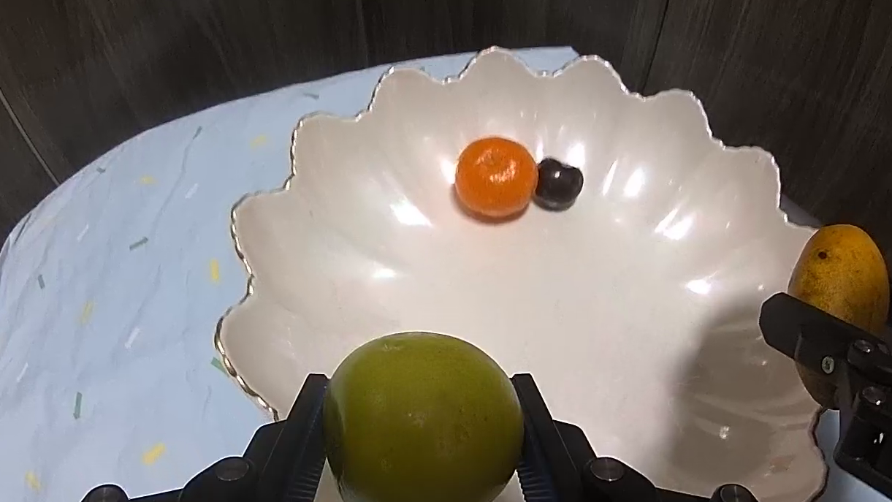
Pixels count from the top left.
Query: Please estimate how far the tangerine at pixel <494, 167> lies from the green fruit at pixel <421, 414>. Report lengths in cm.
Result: Around 17.1 cm.
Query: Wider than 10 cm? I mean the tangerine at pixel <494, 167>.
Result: No.
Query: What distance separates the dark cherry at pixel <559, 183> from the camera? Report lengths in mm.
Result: Around 240 mm.
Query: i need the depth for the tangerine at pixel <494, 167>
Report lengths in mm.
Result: Around 227 mm.
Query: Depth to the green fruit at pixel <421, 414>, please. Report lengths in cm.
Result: Around 8.1 cm.
